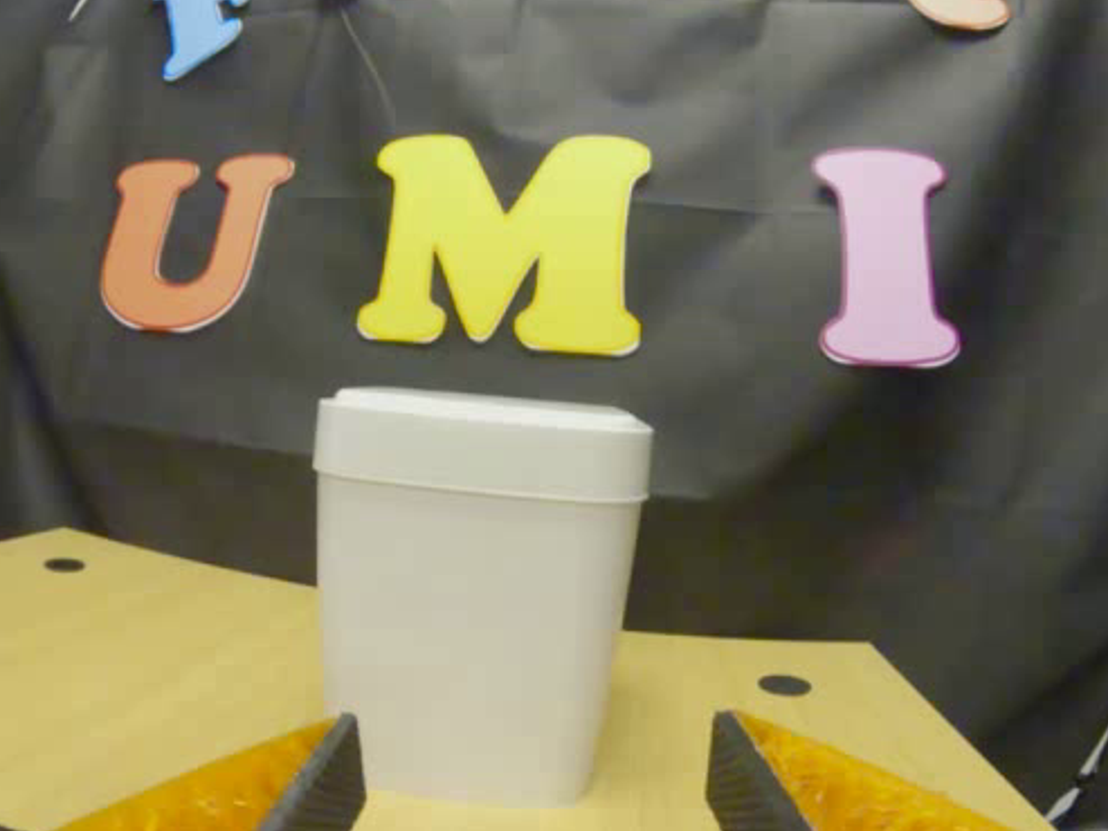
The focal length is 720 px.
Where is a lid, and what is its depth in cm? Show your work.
Location: (405, 436)
Endpoints: (318, 430), (647, 458)
Apparent size = √((647 - 318)² + (458 - 430)²) = 330 px
True size ≈ 18.7 cm
Distance = focal length × true size / apparent size = 720 × 18.7 / 330 = 40.8 cm
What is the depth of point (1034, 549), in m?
0.703
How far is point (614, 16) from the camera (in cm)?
81.9
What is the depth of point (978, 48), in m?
0.693
